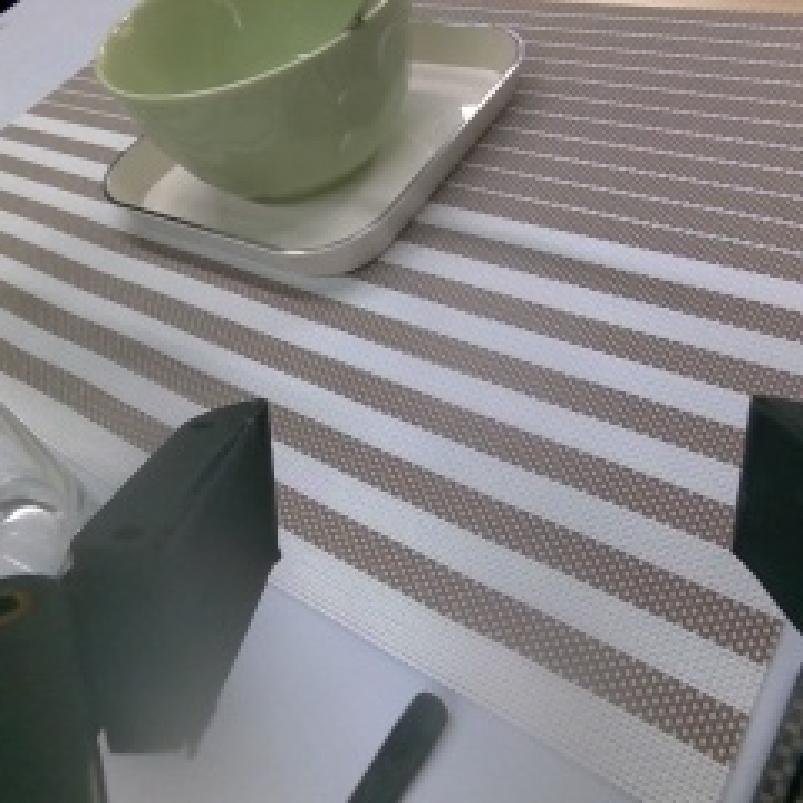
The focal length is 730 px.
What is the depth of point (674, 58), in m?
0.302
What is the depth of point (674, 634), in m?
0.164
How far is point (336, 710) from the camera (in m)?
0.172
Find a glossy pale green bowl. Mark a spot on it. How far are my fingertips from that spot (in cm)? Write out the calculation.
Where the fingertips would meet: pixel (500, 453), depth ≈ 11.2 cm
Glossy pale green bowl: pixel (255, 81), depth ≈ 22.8 cm
Ahead = object depth - fingertip depth = 22.8 - 11.2 = 11.6 cm
Right of the fingertips ≈ -6.8 cm
Down from the fingertips ≈ -10.9 cm
Total distance = √(ahead² + right² + down²) = √(11.6² + (-6.8)² + (-10.9)²) = 17.3 cm
